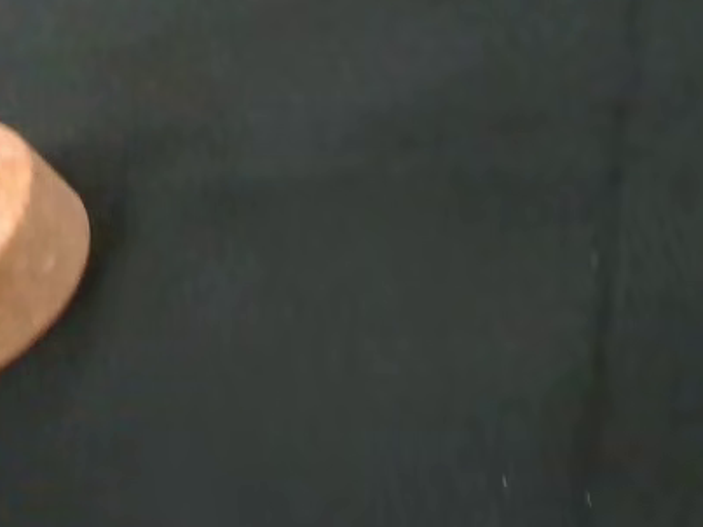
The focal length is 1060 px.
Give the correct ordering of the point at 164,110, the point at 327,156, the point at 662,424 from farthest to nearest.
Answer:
the point at 164,110
the point at 327,156
the point at 662,424

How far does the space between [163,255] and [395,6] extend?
0.353 feet

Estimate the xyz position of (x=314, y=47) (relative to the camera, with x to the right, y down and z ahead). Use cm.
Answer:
(-1.2, -6.8, 34.0)

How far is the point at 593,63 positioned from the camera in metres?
0.292

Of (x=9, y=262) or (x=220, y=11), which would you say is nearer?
(x=9, y=262)

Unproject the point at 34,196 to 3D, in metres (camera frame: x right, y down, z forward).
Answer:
(-0.091, -0.019, 0.311)

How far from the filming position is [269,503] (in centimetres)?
25.0

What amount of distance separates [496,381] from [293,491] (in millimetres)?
54

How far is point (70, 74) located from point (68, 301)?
103 mm

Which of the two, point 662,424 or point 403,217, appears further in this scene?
point 403,217

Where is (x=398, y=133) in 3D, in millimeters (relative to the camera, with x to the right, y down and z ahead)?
(13, -37, 305)

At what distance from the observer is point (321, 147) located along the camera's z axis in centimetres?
31.3

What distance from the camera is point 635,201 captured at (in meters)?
0.261

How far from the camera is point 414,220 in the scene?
11.17 inches

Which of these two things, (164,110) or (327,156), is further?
(164,110)

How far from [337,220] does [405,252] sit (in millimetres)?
25

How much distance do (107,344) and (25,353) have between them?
0.027 meters

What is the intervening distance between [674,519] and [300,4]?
214 millimetres

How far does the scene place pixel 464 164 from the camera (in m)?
0.288

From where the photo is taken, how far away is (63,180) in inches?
13.64

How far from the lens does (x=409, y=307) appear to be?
268 mm

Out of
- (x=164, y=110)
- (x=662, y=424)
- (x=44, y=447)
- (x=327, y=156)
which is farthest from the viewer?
(x=164, y=110)

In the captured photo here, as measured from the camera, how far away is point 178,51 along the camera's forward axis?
36.5 centimetres
